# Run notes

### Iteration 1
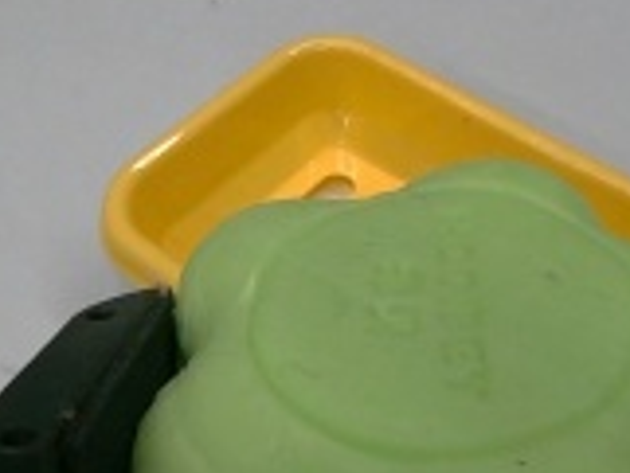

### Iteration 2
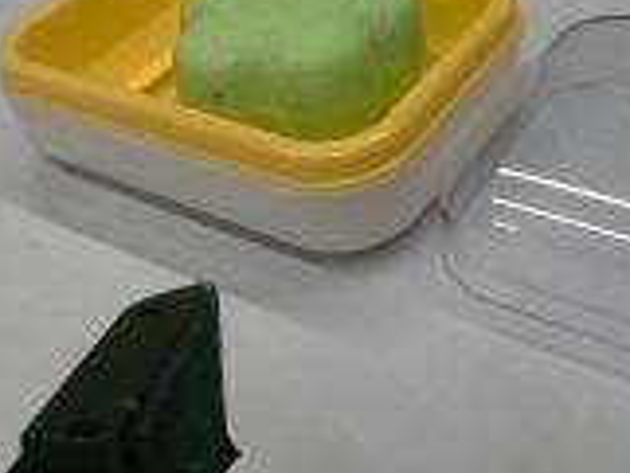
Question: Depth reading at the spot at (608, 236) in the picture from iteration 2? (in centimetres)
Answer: 20.3 cm

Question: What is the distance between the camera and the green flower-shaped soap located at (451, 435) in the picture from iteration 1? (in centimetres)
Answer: 6.9 cm

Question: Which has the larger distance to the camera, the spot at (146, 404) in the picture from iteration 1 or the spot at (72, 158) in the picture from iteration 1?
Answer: the spot at (72, 158) in the picture from iteration 1

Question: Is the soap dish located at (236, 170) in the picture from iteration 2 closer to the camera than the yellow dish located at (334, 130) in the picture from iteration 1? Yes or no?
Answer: yes

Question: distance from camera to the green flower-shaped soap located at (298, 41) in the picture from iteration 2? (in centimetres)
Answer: 20.6 cm

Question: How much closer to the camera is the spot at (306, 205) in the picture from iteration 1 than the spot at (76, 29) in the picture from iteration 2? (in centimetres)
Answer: 16.9 cm

